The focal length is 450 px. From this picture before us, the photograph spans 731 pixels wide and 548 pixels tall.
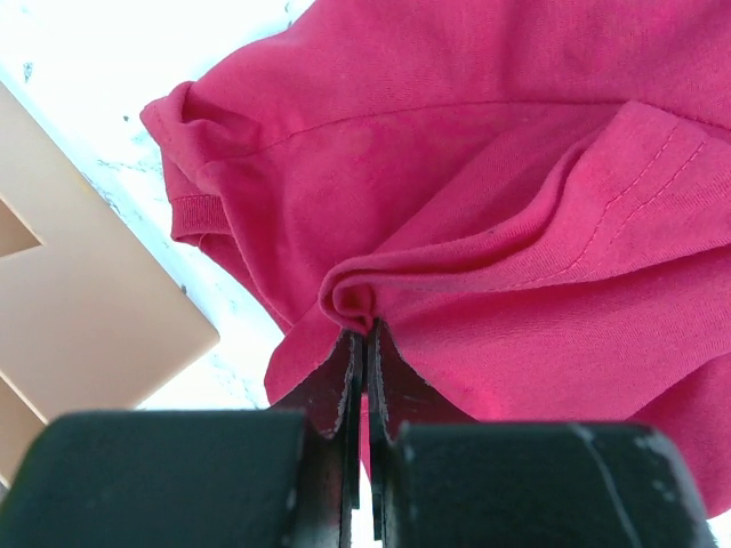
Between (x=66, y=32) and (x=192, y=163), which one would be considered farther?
(x=66, y=32)

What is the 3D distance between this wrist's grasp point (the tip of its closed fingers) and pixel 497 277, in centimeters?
4.6

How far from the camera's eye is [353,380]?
94 mm

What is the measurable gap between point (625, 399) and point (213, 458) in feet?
0.508

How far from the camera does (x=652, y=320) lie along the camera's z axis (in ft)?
0.444

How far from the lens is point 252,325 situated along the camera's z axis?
0.753 ft

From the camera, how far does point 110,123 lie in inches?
8.43

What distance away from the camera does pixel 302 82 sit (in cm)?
15.8

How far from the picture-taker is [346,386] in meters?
0.090

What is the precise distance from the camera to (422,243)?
0.155 m

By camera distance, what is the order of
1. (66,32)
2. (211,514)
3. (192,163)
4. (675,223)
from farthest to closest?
(66,32) → (192,163) → (675,223) → (211,514)

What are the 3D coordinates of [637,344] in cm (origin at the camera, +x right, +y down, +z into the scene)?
(8.3, 2.1, 13.9)

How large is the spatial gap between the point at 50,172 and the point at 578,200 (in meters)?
0.238

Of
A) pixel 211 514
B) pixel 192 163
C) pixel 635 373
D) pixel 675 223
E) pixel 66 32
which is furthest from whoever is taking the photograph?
pixel 66 32

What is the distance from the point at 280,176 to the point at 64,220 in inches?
4.57

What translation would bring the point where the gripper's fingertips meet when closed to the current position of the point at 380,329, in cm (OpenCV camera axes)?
(0.4, -0.3, -1.7)

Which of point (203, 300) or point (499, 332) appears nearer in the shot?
point (499, 332)

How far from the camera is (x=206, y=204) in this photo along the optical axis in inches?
7.12

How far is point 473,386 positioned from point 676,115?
10.5 cm

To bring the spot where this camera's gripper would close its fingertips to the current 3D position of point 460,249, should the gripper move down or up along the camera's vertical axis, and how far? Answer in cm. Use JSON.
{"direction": "up", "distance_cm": 2.7}

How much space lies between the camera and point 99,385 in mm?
182

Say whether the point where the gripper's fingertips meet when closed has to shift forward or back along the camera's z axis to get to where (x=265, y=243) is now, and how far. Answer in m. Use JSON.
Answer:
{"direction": "forward", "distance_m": 0.028}

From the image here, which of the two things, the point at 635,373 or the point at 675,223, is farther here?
the point at 635,373

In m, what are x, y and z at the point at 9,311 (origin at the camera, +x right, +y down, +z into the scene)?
(-0.142, 0.014, 0.173)

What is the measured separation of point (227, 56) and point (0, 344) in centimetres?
13.6

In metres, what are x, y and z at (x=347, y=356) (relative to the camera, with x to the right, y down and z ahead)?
(-0.006, 0.019, 0.108)

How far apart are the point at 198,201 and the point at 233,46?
64 mm
